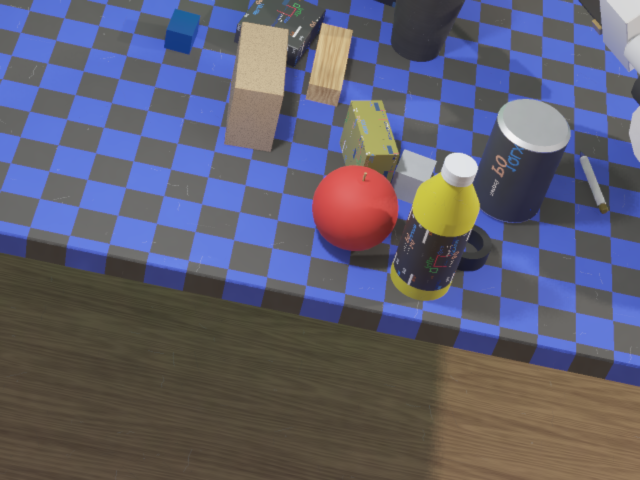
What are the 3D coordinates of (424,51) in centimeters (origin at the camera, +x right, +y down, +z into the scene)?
(11.5, -20.8, 164.6)

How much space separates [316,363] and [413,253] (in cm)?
88.0

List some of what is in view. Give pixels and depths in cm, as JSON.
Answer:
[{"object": "block", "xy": [182, 31], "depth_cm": 157.9}, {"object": "box", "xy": [290, 17], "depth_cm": 162.7}]

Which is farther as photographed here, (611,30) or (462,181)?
(611,30)

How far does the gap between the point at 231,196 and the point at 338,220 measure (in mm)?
128

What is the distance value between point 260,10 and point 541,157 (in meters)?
0.37

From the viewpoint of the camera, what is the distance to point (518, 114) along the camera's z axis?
1462mm

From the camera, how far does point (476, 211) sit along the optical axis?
1358 mm

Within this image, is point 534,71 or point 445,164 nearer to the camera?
point 445,164

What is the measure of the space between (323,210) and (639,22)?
1.323 ft

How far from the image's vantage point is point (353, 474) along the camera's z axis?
2.12m

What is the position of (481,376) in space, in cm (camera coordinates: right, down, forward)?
(24.8, 20.9, 228.8)

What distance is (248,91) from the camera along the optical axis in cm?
146.0

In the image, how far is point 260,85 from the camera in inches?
57.67

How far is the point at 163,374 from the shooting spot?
7.146 ft

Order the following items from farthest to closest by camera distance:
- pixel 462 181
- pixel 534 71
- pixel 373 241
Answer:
pixel 534 71, pixel 373 241, pixel 462 181

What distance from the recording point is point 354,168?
4.666ft

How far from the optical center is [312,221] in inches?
57.74
